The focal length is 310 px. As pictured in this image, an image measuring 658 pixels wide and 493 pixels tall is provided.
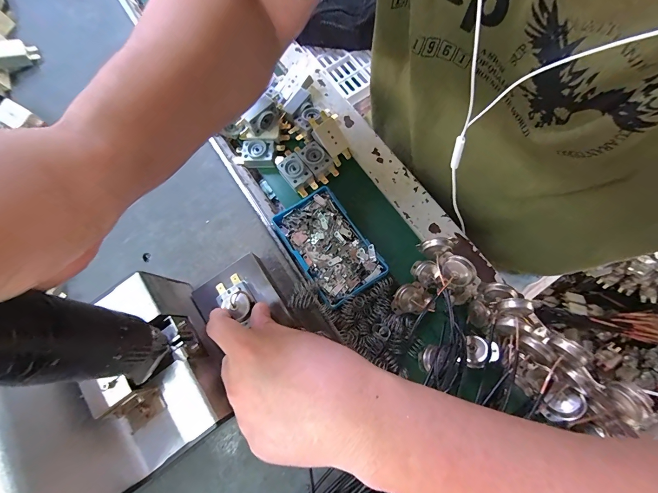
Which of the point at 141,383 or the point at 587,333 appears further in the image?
the point at 587,333

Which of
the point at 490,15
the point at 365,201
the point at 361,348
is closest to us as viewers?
the point at 490,15

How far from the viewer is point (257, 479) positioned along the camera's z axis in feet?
0.843

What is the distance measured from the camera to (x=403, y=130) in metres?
0.381

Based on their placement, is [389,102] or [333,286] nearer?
[333,286]

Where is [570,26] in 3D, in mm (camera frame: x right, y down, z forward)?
(137, -125, 175)

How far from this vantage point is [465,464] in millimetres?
135

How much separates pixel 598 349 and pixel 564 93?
77.4 centimetres

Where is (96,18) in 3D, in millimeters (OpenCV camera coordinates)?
(-314, -309, 419)

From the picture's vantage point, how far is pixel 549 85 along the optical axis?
196mm

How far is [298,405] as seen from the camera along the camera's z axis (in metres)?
0.169

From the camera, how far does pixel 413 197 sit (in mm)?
343

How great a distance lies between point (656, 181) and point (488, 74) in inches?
5.29

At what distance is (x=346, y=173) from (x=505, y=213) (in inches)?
6.75

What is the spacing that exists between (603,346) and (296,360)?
84.6cm

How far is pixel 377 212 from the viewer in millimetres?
342

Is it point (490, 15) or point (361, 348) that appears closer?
point (490, 15)

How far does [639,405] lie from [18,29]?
2.486 feet

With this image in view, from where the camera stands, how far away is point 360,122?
1.238 feet

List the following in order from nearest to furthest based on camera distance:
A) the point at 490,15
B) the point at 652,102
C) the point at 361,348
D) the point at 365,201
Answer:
1. the point at 652,102
2. the point at 490,15
3. the point at 361,348
4. the point at 365,201

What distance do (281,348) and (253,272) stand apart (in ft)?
0.353

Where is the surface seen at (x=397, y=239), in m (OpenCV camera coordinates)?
(0.073, -0.007, 0.331)

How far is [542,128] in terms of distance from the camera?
0.225m
